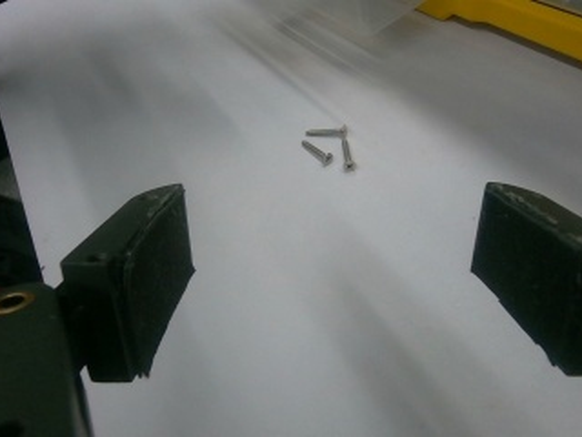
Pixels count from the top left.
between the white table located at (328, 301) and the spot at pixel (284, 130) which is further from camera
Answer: The spot at pixel (284, 130)
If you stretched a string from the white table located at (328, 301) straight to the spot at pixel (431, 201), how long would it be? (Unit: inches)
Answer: Approx. 2.8 inches
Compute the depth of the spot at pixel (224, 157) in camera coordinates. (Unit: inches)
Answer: Approx. 9.4 inches
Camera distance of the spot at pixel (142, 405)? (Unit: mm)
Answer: Approx. 165 millimetres
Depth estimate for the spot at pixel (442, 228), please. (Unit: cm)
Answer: Approx. 18.0 centimetres
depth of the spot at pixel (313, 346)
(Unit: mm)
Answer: Approx. 162 millimetres
